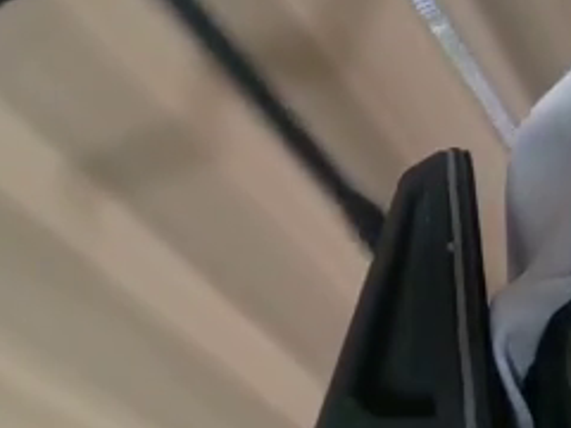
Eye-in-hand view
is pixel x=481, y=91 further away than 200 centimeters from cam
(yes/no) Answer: no
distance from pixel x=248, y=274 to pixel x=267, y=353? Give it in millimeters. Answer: About 141 millimeters apart.
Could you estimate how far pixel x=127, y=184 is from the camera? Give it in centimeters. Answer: Close to 88.2 centimeters.
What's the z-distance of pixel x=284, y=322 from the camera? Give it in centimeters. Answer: About 103.1 centimeters from the camera.
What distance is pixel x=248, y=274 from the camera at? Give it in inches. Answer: I'd say 38.7 inches.
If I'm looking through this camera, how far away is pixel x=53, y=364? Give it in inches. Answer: Approximately 41.1 inches.
